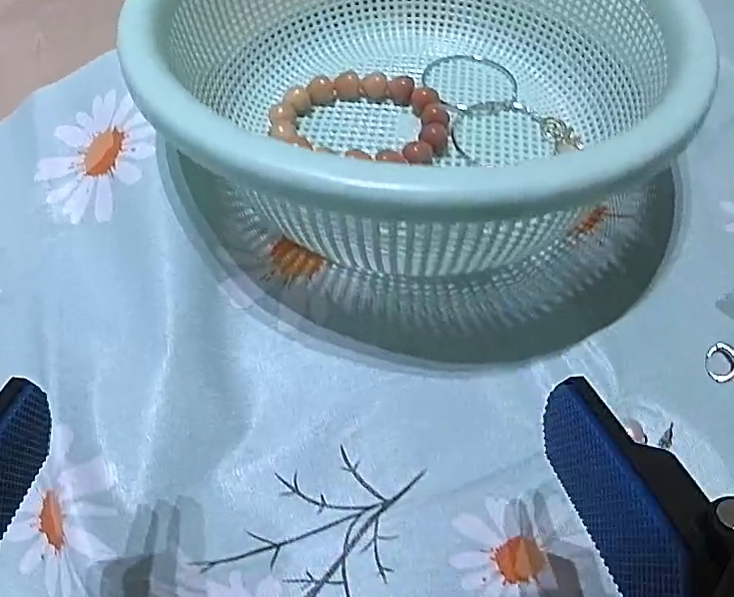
<question>Check whether the distance from the camera to the daisy-print cloth near (x=196, y=361) exceeds 4 in.</question>
<answer>Yes.</answer>
<question>Any idea how far the spot at pixel (x=517, y=480) is from the daisy-print cloth near (x=196, y=361) (inches)?</question>
<answer>About 4.2 in.</answer>
<question>What's the z-distance of the spot at pixel (x=341, y=498) from the camera (inches)?</question>
<answer>About 6.9 in.</answer>
<question>Is the spot at pixel (x=362, y=22) out past 20 in from the camera?</question>
<answer>No.</answer>
